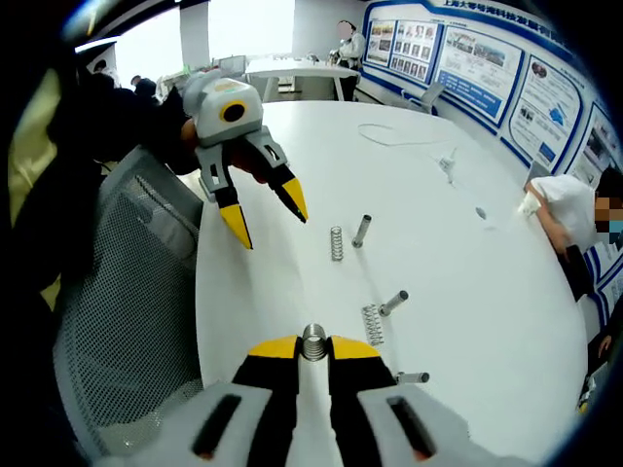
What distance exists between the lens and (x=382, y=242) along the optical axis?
0.998 ft

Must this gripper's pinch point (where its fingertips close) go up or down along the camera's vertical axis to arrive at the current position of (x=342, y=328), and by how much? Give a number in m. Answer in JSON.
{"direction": "down", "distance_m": 0.042}

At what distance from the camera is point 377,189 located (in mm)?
379

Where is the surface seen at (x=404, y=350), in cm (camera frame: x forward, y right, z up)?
(21.0, 11.0, -13.6)

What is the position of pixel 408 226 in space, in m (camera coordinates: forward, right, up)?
(0.329, 0.161, 0.025)

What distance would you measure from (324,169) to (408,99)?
2.66m

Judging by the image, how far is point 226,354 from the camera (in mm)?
196

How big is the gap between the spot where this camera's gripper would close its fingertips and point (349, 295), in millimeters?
134

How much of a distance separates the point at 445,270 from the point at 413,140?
0.47 m

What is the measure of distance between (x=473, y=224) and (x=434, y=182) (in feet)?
0.46

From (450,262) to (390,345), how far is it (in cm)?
18.1

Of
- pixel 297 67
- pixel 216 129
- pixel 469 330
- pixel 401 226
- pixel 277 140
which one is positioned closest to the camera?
pixel 216 129

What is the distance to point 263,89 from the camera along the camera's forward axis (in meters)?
1.92

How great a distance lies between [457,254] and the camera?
11.86 inches

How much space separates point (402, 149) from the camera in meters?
0.50

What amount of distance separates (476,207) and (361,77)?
4455 mm

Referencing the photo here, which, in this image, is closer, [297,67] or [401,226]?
[401,226]

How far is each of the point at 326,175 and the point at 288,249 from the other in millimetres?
186

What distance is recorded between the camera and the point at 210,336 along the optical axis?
20.6cm

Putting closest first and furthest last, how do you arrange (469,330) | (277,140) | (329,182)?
(469,330) → (329,182) → (277,140)

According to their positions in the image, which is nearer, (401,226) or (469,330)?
(469,330)

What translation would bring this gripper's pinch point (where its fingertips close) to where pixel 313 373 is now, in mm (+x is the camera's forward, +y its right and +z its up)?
(68, -5, -85)

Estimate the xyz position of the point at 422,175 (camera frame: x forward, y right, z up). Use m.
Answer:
(0.430, 0.261, 0.157)

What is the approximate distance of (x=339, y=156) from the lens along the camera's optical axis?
0.44m

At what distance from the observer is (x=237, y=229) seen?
18.8cm

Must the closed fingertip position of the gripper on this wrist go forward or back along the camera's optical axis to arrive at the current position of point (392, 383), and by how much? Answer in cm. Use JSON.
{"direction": "back", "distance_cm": 6.8}

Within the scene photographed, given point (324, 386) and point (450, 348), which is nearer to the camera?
point (324, 386)
